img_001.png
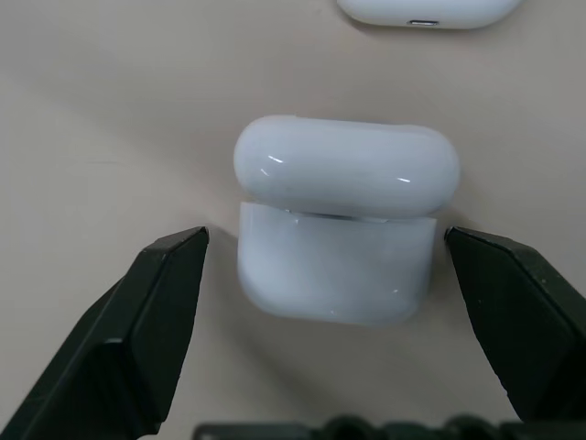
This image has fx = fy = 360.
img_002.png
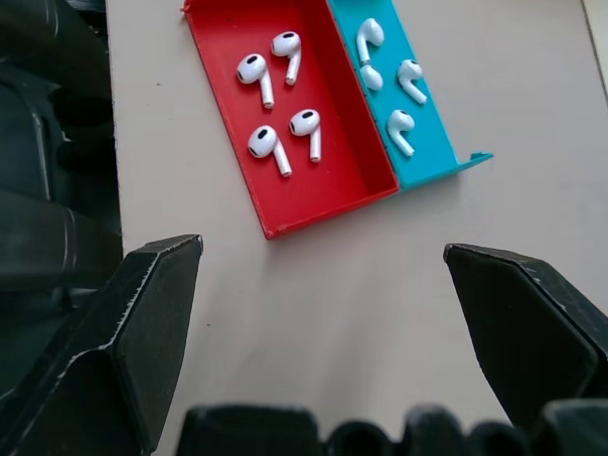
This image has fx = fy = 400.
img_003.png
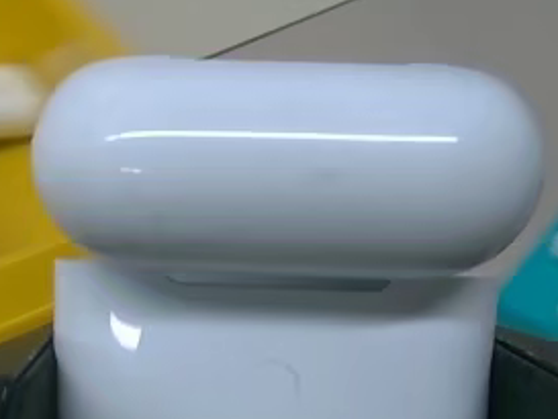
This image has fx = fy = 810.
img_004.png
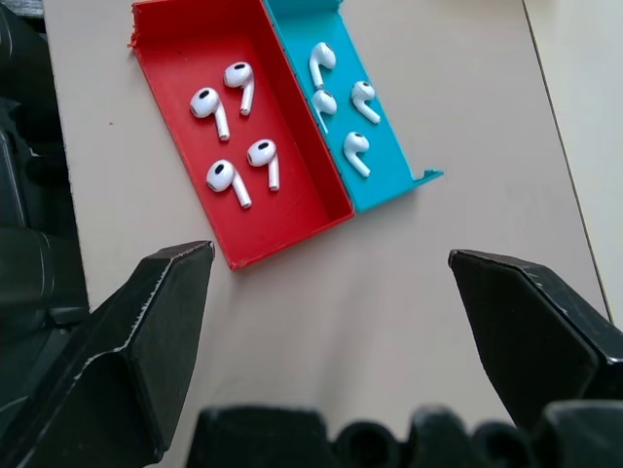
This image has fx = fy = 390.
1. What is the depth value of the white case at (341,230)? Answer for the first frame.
0.087 m.
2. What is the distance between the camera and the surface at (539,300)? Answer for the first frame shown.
0.064 m.
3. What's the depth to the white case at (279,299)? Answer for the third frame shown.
0.084 m.
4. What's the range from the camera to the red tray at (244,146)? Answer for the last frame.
0.236 m.
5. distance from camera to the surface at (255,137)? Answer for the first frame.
0.078 m.
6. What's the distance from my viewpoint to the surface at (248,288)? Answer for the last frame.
0.225 m.
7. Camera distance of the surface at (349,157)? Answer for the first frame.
0.075 m.
